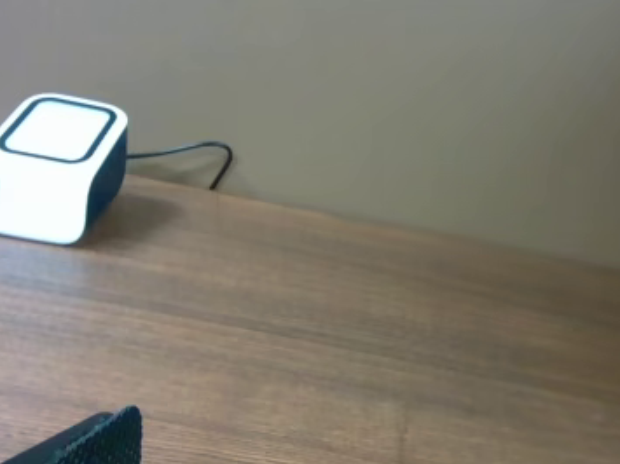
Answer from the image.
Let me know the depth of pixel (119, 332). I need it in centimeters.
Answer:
40.9 centimeters.
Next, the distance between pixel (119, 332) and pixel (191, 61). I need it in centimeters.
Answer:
Somewhere around 30.2 centimeters.
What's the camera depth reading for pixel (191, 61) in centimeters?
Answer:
Approximately 59.3 centimeters.
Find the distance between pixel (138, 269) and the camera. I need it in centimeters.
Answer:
Somewhere near 48.2 centimeters.
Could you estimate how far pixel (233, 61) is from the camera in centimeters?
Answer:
Its depth is about 58.8 centimeters.
